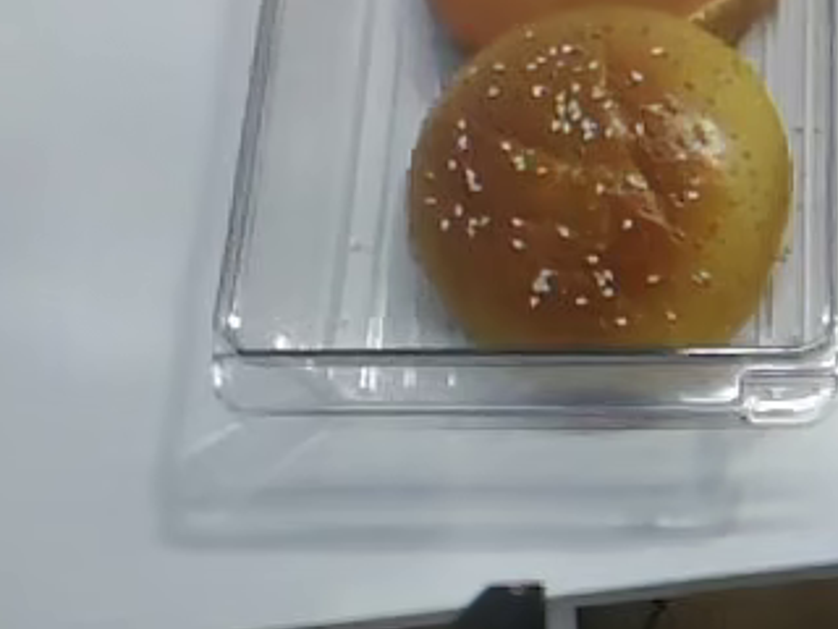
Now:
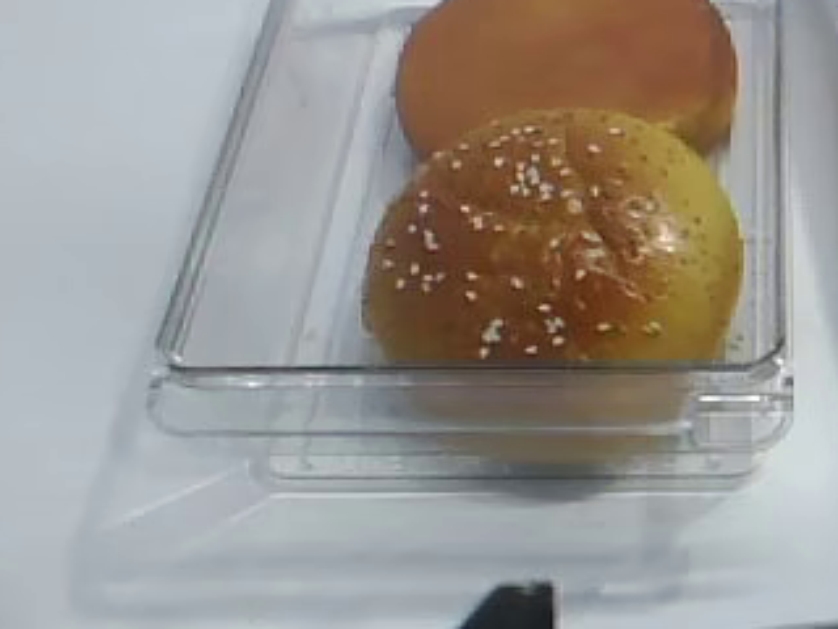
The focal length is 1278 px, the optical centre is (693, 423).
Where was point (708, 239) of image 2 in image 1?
[758, 175]
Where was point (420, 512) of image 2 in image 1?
[480, 442]
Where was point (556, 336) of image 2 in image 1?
[606, 288]
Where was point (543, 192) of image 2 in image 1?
[585, 130]
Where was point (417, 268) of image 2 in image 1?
[461, 210]
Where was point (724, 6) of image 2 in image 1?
out of view
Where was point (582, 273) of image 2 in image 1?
[629, 222]
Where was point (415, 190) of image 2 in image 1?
[451, 114]
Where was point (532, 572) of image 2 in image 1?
[591, 505]
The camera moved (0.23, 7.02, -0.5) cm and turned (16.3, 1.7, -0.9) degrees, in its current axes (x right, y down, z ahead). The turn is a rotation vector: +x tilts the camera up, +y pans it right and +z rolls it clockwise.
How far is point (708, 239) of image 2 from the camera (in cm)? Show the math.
Match in image 1: (758, 175)
Lens distortion: small
Without the rotation = (758, 175) rotated by (-16.3, -1.7, 0.9) degrees = (720, 543)
Disparity in y = 543 - 239 = 304 px
Pixels from centre = 543 - 423 = 120 px
Depth = (focal length * move down - pixels from centre * move ahead) / disparity = (1278 * 7.02 - 120 * (-0.5)) / 304 = (8971.56 - (-60)) / 304 = 9031.56 / 304 = 29.7 cm
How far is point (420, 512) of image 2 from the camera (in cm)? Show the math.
Match in image 1: (480, 442)
Lens distortion: small
Without the rotation = (480, 442) rotated by (-16.3, -1.7, 0.9) degrees = (427, 815)
Disparity in y = 815 - 512 = 303 px
Pixels from centre = 815 - 423 = 392 px
Depth = (focal length * move down - pixels from centre * move ahead) / disparity = (1278 * 7.02 - 392 * (-0.5)) / 303 = (8971.56 - (-196)) / 303 = 9167.56 / 303 = 30.3 cm
